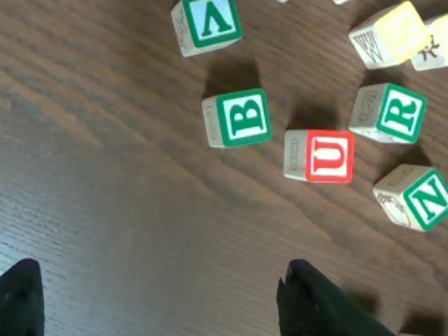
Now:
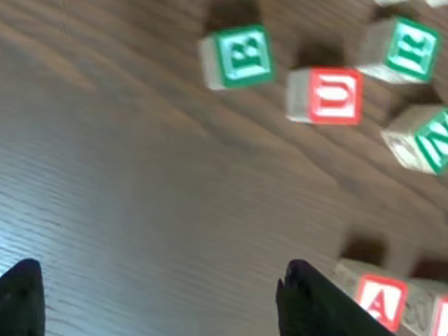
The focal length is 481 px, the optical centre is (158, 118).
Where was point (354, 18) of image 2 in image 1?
[346, 80]
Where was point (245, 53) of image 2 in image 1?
[245, 115]
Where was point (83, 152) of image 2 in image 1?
[87, 205]
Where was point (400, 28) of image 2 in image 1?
[390, 94]
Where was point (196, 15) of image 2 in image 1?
[198, 75]
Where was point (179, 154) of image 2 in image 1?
[179, 208]
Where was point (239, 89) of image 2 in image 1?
[239, 147]
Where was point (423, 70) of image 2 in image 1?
[410, 131]
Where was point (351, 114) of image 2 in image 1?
[344, 173]
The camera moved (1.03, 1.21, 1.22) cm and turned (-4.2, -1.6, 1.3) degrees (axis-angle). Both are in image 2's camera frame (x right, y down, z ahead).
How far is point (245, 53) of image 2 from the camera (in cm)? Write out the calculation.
Same point in image 1: (245, 115)
Lens distortion: small
Without the rotation = (245, 115) rotated by (4.2, 1.6, -1.3) degrees = (259, 77)
Shift in y = 77 - 53 = 24 px
Pixels from centre = 77 - 118 = -41 px
Depth = (focal length · move down - pixels from centre · move ahead) / shift = (481 · 1.21 - (-41) · 1.22) / 24 = (582.01 - (-50.02)) / 24 = 632.03 / 24 = 26.3 cm
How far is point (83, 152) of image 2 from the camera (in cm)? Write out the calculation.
Same point in image 1: (87, 205)
Lens distortion: small
Without the rotation = (87, 205) rotated by (4.2, 1.6, -1.3) degrees = (103, 170)
Shift in x = 103 - 83 = 20 px
Pixels from centre = 103 - 158 = -55 px
Depth = (focal length · move right - pixels from centre · move ahead) / shift = (481 · 1.03 - (-55) · 1.22) / 20 = (495.43 - (-67.1)) / 20 = 562.53 / 20 = 28.1 cm
